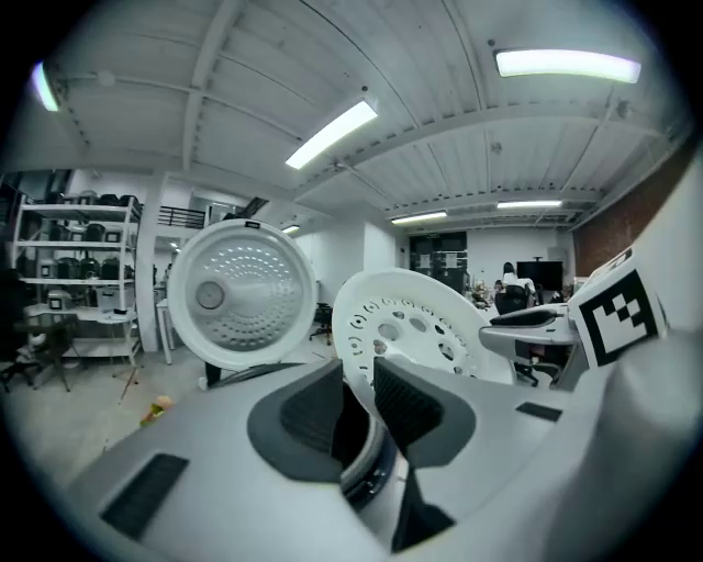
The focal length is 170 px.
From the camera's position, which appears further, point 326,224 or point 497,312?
point 326,224

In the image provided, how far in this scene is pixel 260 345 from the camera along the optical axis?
0.280m

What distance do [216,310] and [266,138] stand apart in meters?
2.474

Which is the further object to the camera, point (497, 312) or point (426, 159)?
point (426, 159)

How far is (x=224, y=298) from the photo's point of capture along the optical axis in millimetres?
240

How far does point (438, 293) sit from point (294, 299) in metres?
0.271

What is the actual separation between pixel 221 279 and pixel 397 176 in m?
2.997

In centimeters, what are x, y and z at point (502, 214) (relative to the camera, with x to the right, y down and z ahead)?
(338.9, -151.3, 296.2)

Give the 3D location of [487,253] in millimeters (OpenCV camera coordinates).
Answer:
(3619, -743, 3869)

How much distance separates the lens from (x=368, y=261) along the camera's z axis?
364.1 centimetres

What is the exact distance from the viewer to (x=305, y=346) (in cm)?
249.2

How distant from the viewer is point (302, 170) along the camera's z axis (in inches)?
93.31

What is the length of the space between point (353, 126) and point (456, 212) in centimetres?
348.5

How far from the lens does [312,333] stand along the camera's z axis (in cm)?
300.9

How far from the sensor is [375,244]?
379.5cm

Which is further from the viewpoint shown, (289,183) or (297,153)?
(289,183)

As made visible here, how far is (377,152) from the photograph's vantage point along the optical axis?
1773 mm

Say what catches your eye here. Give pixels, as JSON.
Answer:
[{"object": "tray", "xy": [424, 330]}]
